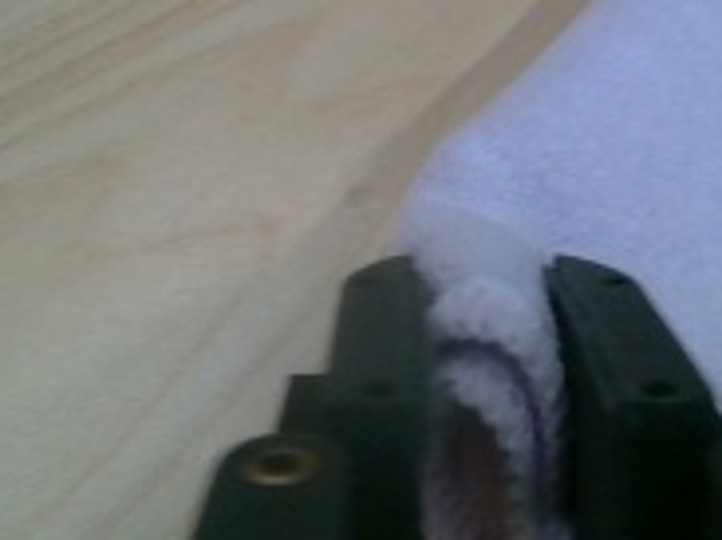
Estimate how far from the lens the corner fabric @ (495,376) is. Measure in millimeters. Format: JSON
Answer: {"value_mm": 89}
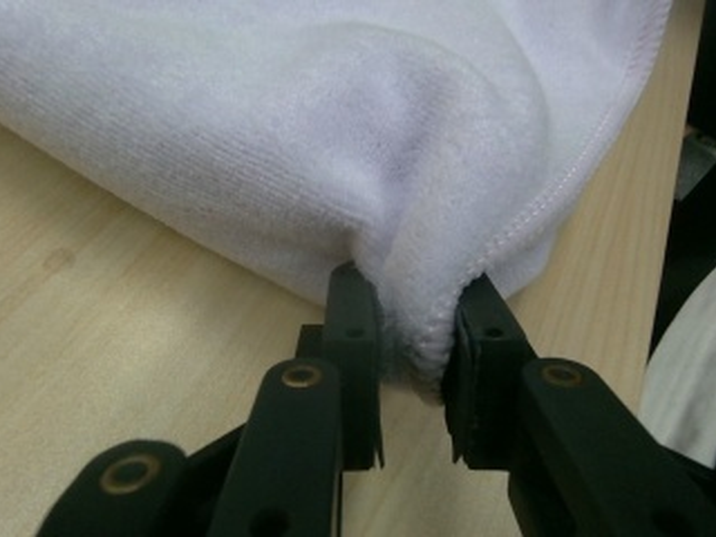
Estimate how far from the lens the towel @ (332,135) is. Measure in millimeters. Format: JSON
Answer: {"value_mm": 98}
